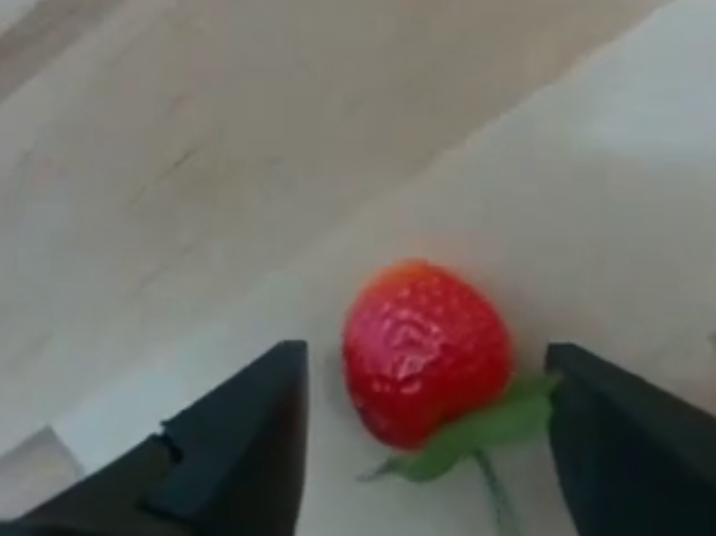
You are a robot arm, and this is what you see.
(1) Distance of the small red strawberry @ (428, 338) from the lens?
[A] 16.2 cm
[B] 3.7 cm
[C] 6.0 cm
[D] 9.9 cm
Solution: D
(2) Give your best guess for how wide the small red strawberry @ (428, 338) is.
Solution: 2.3 cm
